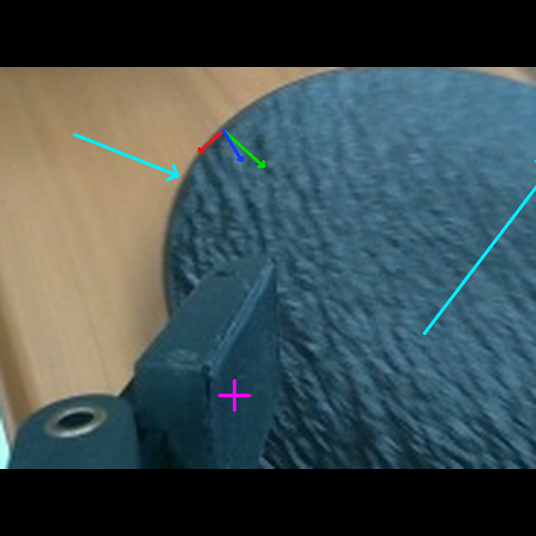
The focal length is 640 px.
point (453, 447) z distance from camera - 15.7 cm
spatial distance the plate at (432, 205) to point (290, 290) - 6.4 cm
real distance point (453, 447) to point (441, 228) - 7.9 cm
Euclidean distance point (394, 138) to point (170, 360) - 18.2 cm
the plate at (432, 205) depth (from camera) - 21.6 cm
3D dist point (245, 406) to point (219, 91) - 22.0 cm
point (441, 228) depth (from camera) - 20.8 cm
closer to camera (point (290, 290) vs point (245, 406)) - point (245, 406)
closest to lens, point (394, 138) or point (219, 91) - point (394, 138)
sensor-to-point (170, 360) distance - 7.4 cm
